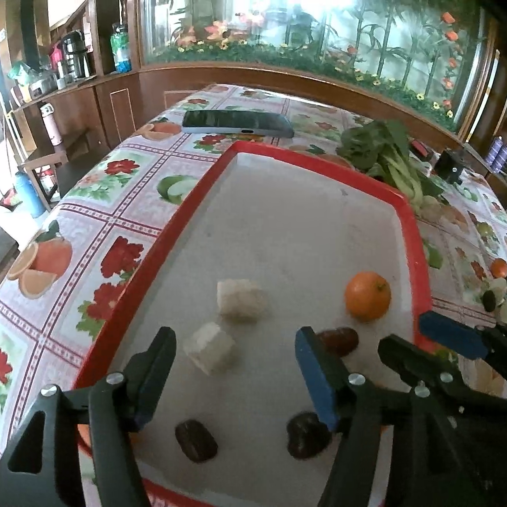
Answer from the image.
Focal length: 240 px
How wide does the pale chunk @ column 209, row 347 measure? In centimetres, please.
2.3 centimeters
How far from the pale chunk @ column 209, row 347 is the dark fruit @ column 308, row 435? In centimetres, please.
7.2 centimeters
Order the pale chunk @ column 209, row 347 and the red-rimmed white tray @ column 263, row 218 by distance to the camera: which is closest?
the pale chunk
